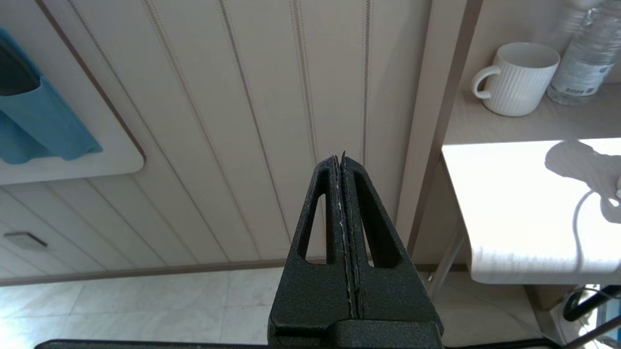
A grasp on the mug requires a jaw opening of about 3.5 in.
